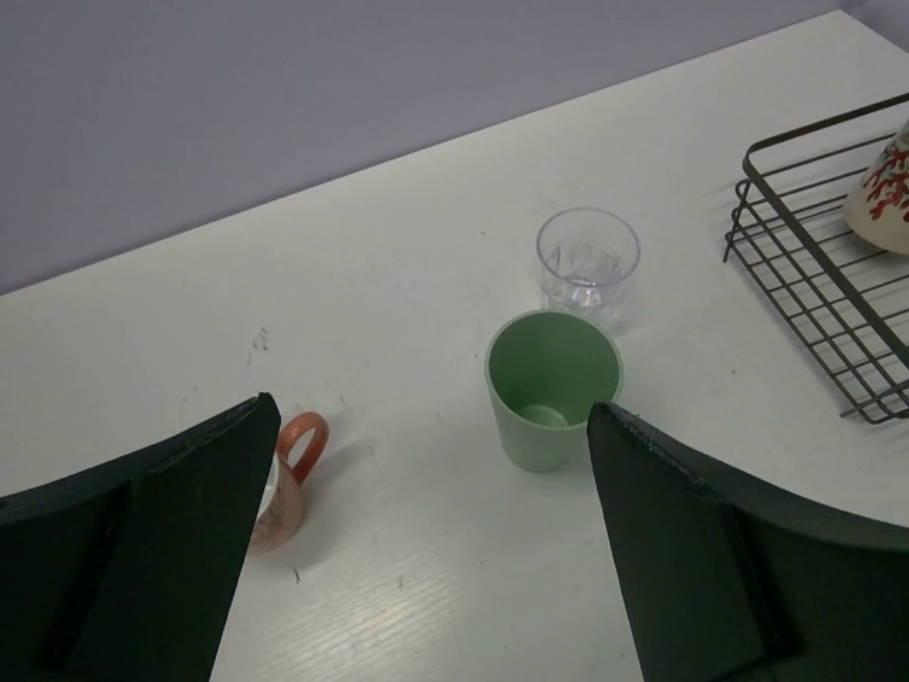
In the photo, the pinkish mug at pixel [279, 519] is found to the left of the gripper.
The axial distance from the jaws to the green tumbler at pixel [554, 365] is 17.4 centimeters.
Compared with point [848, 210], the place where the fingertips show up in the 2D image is lower.
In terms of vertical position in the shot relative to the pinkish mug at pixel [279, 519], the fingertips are further up.
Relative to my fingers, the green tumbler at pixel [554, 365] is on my right.
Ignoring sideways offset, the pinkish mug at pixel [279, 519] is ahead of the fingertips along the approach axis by 6.4 centimeters.
